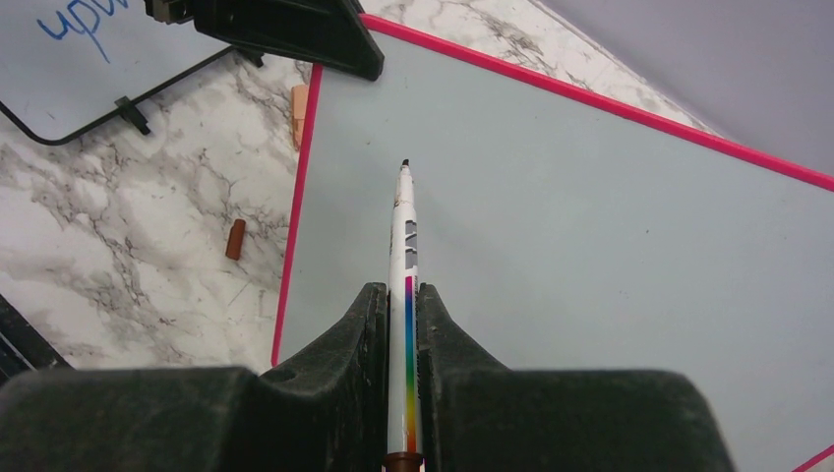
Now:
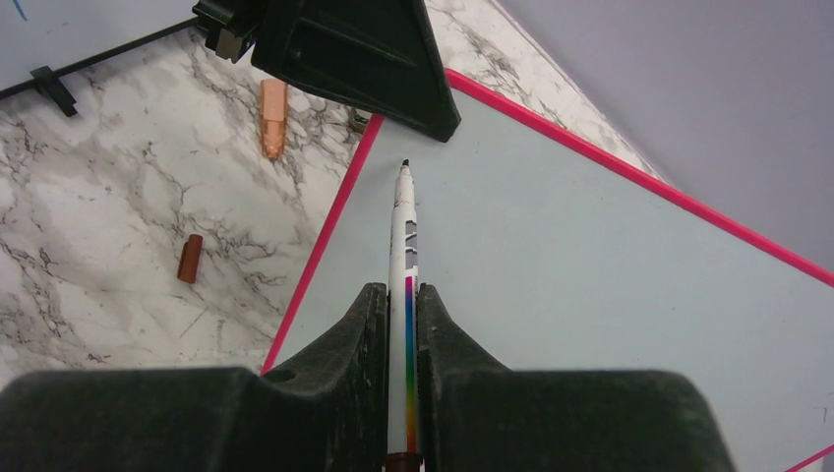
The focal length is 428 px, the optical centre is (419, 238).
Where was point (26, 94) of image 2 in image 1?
[114, 121]
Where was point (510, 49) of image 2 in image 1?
[533, 28]
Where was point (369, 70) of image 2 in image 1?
[295, 25]
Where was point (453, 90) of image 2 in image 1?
[374, 32]
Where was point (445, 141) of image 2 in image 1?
[374, 79]
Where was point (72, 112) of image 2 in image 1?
[147, 131]
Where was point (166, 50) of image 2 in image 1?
[216, 74]
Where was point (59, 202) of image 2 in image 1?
[138, 201]
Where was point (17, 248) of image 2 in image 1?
[110, 238]
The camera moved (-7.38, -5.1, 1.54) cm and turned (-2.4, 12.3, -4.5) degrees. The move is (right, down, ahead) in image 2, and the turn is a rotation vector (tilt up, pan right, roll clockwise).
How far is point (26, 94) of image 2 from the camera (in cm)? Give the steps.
In image 1: (114, 121)
Lens distortion: small
Without the rotation = (114, 121) rotated by (2.4, -12.3, 4.5) degrees = (-45, 41)
Disparity in x = -45 - 26 = -71 px
Pixels from centre = -45 - 419 = -464 px
Depth = (focal length * move right - pixels from centre * move ahead) / disparity = (428 * (-7.38) - (-464) * 1.54) / (-71) = (-3158.64 - (-714.56)) / (-71) = -2444.08 / (-71) = 34.4 cm
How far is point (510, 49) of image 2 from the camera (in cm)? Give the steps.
In image 1: (533, 28)
Lens distortion: small
Without the rotation = (533, 28) rotated by (2.4, -12.3, 4.5) degrees = (456, 20)
Disparity in x = 456 - 510 = -54 px
Pixels from centre = 456 - 419 = 37 px
Depth = (focal length * move right - pixels from centre * move ahead) / disparity = (428 * (-7.38) - 37 * 1.54) / (-54) = (-3158.64 - 56.98) / (-54) = -3215.62 / (-54) = 59.5 cm
